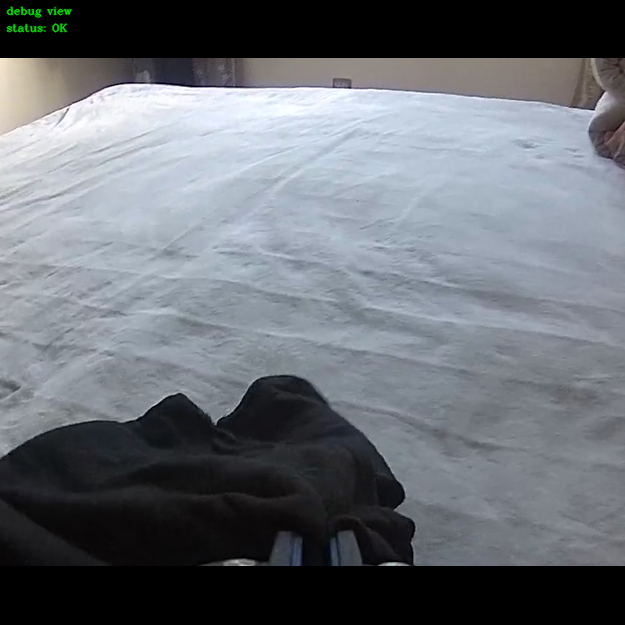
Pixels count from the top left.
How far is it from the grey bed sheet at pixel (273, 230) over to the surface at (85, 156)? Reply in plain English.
That's roughly 61.1 centimeters.
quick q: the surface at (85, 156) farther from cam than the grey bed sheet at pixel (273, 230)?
yes
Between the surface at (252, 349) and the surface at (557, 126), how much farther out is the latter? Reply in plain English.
By about 67.9 centimeters.
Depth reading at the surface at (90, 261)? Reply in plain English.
57.3 centimeters or so.
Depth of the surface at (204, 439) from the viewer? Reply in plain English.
It's roughly 22.9 centimeters from the lens.
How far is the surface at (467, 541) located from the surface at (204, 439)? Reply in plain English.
The distance is about 13.2 centimeters.
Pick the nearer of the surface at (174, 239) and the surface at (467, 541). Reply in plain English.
Should be the surface at (467, 541).
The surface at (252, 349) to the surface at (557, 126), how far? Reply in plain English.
It's about 96.4 centimeters.
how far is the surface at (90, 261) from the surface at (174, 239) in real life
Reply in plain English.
Around 9.2 centimeters, point to point.
